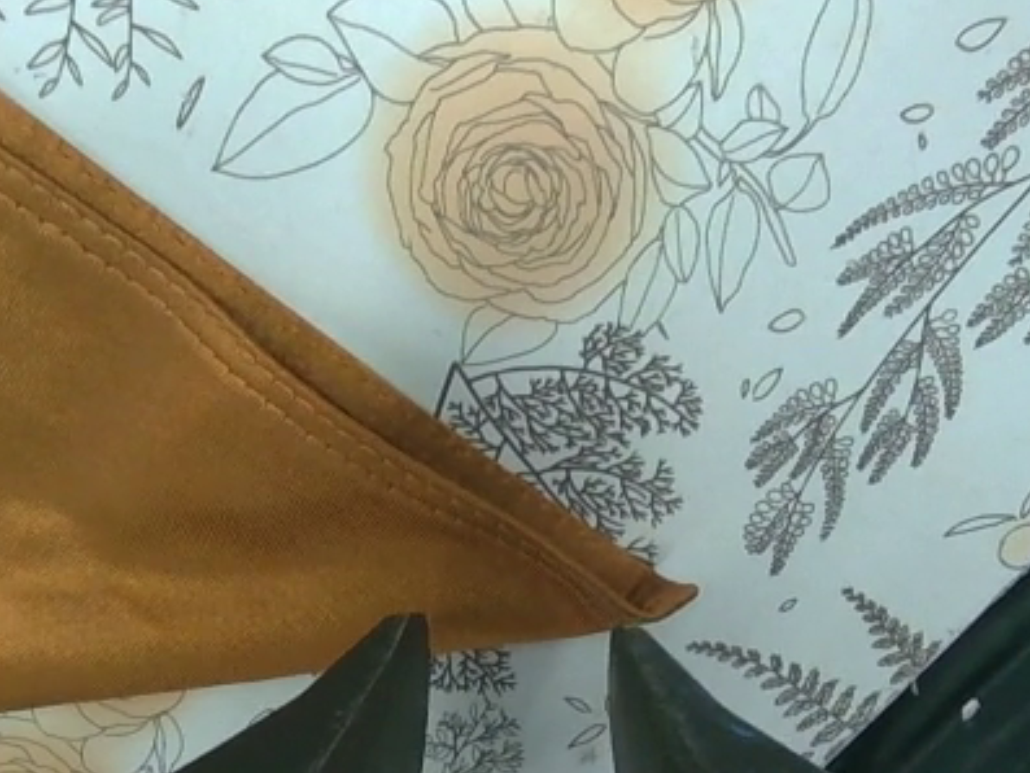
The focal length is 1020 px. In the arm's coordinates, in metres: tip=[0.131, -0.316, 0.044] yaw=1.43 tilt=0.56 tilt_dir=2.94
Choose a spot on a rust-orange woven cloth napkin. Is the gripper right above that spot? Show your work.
Rust-orange woven cloth napkin: at (40, 463)
Where the gripper would land: (512, 594)
Error right in the picture ≈ -0.075 m
Error up in the picture ≈ 0.023 m
Picture right, in the arm's axes = (cos(yaw), sin(yaw)) = (cos(1.43), sin(1.43)) = (0.140, 0.990)
Picture up, in the arm's axes = (-sin(yaw), cos(yaw)) = (-0.990, 0.140)
Move = error right × picture right + error up × picture up = -0.075 × (0.140, 0.990) + 0.023 × (-0.990, 0.140) = (-0.033, -0.071) m
Target = tip + move = (0.131, -0.316) + (-0.033, -0.071) = (0.098, -0.387) m
Distance to move = √((-0.033)² + (-0.071)²) = 0.078 m
Lined up (within 0.02 m)? 0.078 ≥ 0.02, so no
